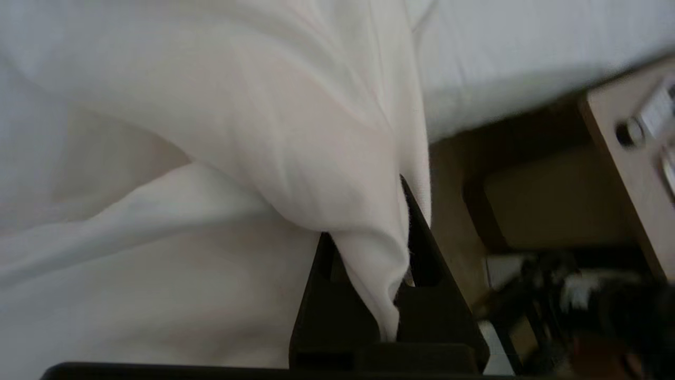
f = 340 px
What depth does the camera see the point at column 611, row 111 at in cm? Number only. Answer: 70.1
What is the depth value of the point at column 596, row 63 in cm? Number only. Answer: 64.6
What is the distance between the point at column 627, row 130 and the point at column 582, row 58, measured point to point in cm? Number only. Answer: 22.6
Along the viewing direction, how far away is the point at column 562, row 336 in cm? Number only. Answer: 64.7
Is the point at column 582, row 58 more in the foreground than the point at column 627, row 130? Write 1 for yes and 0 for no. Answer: 1
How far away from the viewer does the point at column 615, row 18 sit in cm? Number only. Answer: 65.1
